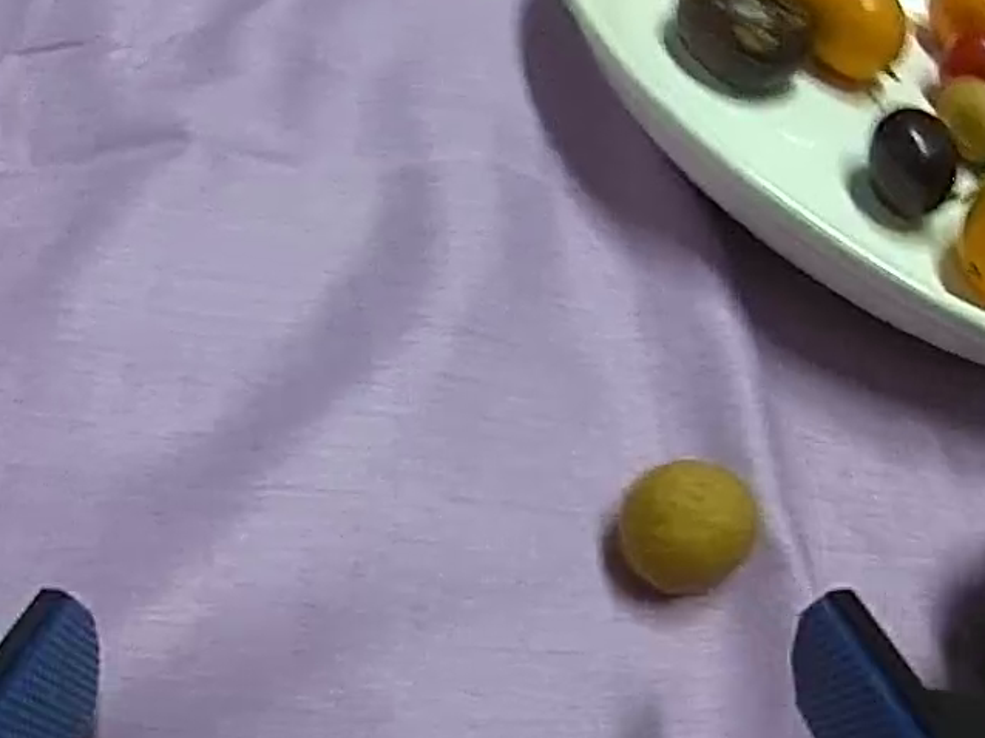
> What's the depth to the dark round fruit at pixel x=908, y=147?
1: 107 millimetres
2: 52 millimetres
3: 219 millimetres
3
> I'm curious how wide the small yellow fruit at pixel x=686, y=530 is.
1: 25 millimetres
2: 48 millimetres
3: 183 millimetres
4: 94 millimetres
1
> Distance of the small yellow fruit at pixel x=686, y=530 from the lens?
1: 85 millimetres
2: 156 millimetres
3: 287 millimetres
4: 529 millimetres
2
